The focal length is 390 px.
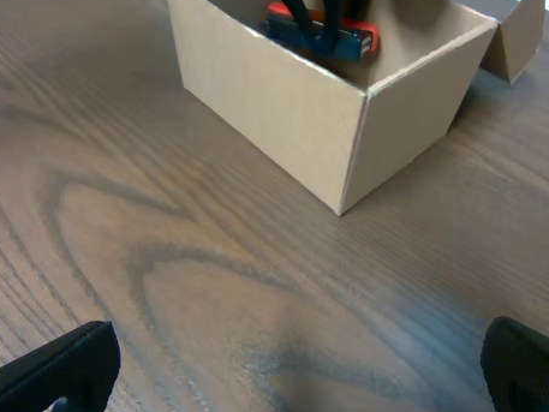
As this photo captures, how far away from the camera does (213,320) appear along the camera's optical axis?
221 mm

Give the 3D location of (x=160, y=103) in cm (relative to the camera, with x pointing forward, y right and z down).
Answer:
(34.1, -9.8, -8.8)

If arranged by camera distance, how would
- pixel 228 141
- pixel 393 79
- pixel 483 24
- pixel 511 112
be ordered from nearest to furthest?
1. pixel 393 79
2. pixel 483 24
3. pixel 228 141
4. pixel 511 112

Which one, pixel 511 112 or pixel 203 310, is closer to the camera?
pixel 203 310

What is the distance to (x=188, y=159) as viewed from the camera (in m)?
0.299

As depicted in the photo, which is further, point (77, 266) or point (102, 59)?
point (102, 59)

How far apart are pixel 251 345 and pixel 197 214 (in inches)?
3.82

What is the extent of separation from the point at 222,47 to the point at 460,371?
249 millimetres

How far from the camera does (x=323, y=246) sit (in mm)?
252

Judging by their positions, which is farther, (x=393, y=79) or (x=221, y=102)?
(x=221, y=102)

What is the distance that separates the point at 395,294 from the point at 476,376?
0.060m

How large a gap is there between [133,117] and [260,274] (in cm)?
18.2

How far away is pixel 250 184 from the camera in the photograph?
0.285m

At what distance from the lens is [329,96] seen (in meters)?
0.217

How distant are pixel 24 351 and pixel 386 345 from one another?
192 millimetres

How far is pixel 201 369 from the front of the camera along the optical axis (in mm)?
204

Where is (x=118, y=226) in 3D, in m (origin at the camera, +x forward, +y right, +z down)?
(0.260, -0.101, 0.013)

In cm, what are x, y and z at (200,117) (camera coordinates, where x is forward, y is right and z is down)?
(33.1, -6.2, -7.5)

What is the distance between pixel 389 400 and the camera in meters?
0.195

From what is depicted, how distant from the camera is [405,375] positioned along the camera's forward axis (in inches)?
7.97

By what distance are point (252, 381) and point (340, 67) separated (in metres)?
0.284

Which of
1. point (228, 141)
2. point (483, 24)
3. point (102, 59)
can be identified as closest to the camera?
point (483, 24)

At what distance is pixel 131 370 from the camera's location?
0.204 meters
